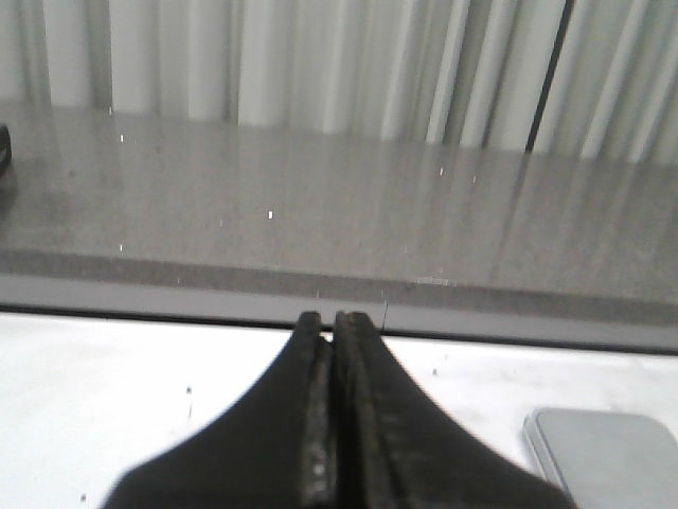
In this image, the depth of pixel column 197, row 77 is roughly 115.5 centimetres.
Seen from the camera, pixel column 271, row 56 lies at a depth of 113.3 centimetres.
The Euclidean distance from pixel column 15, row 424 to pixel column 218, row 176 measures 48.9 centimetres.
